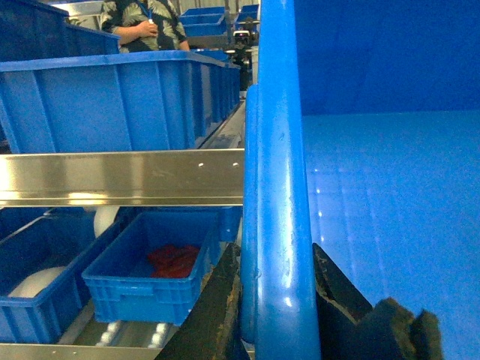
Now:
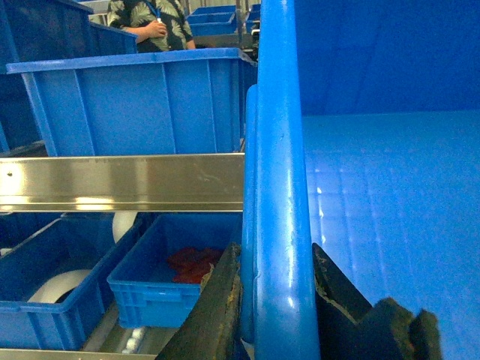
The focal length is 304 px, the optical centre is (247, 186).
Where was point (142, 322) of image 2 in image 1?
[117, 316]
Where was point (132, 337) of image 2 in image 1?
[107, 330]
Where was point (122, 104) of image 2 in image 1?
[79, 104]
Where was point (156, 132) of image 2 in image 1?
[113, 130]
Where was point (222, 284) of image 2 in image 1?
on the gripper
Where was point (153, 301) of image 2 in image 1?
[127, 296]
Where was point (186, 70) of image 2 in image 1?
[137, 72]
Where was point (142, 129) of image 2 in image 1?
[99, 127]
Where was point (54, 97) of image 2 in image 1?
[14, 96]
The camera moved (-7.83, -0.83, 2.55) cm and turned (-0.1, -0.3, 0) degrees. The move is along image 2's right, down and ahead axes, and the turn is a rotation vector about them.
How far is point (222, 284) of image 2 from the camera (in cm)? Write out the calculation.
Same point in image 1: it moves with the camera, so can't triangulate
Estimated depth ~ 7.7 cm
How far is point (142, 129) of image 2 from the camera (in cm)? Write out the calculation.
Same point in image 1: (99, 127)
Lens distortion: small
Without the rotation = (99, 127) rotated by (0.1, 0.3, 0) degrees = (101, 127)
Parallax in x = 101 - 142 = -41 px
Pixels from centre = 101 - 247 = -146 px
Depth = (focal length * move right - pixels from centre * move ahead) / parallax = (304 * (-7.83) - (-146) * 2.55) / (-41) = (-2380.32 - (-372.3)) / (-41) = -2008.02 / (-41) = 49.0 cm
